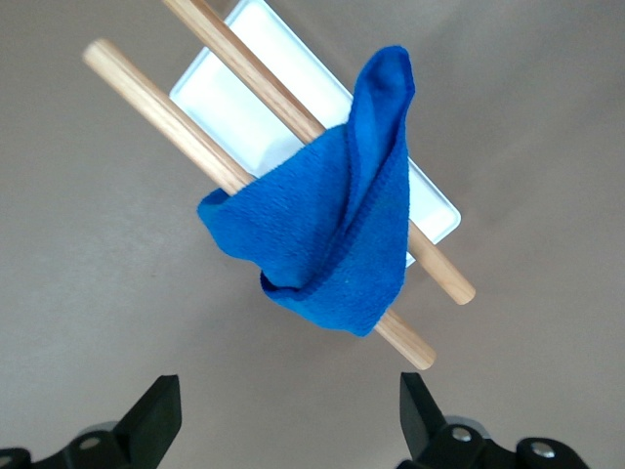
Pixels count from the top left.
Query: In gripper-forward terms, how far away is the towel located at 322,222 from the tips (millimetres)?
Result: I'd say 30 millimetres.
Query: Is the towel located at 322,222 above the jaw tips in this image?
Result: Yes.
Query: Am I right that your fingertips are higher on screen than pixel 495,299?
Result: No.
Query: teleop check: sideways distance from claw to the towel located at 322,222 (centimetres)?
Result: My estimate is 1.4 centimetres right.
